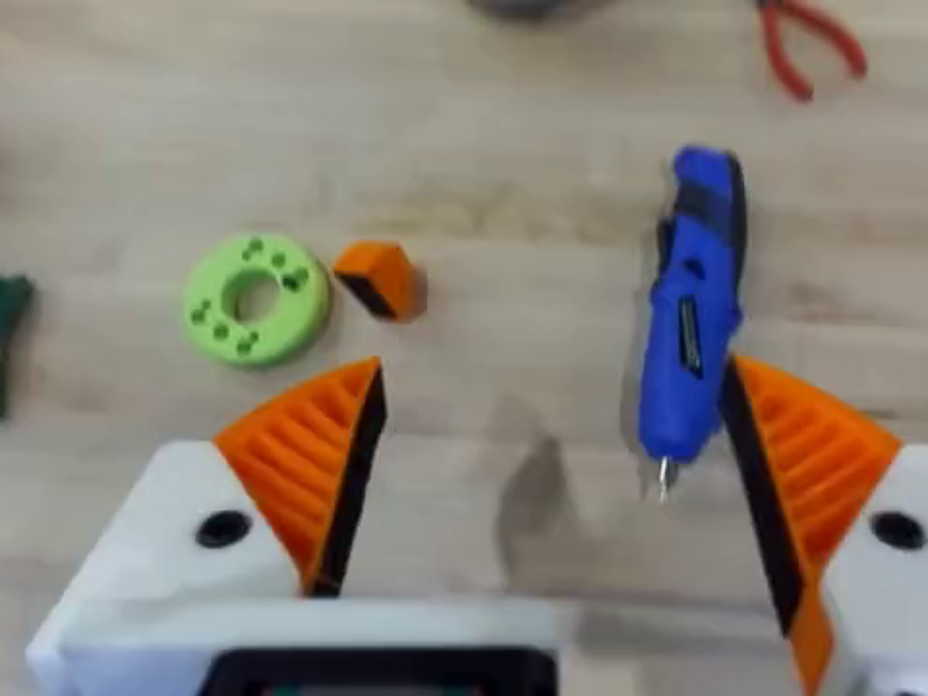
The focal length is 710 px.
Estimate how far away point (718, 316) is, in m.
0.410
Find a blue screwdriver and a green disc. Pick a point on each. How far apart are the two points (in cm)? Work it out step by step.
Blue screwdriver: at (700, 238), depth: about 42.6 cm
Green disc: at (254, 260), depth: about 45.4 cm
Difference in the image plane: about 28.0 cm
Depth difference = 45.4 - 42.6 = 2.8 cm
Distance = sqrt(difference in the image plane^2 + depth difference^2) = sqrt(28.0^2 + 2.8^2) = 28.1 cm
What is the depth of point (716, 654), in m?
0.396
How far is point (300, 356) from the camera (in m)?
0.455
